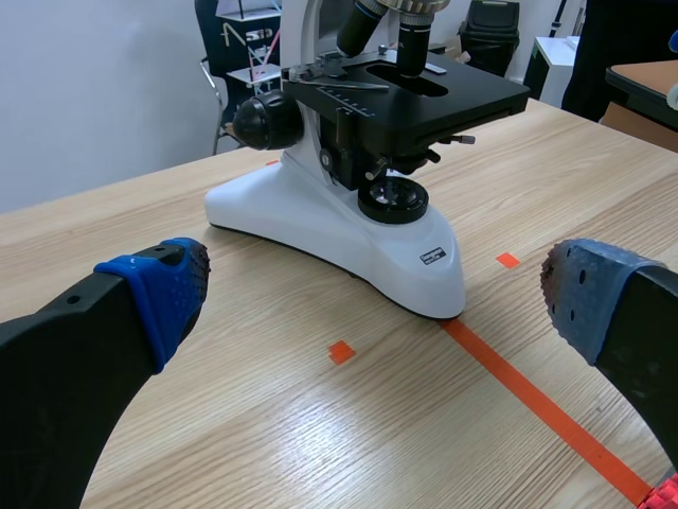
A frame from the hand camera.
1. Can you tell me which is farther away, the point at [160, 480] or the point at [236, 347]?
The point at [236, 347].
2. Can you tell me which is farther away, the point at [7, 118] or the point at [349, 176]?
The point at [7, 118].
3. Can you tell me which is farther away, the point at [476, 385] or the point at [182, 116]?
The point at [182, 116].
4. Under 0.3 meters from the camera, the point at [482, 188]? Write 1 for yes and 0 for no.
0
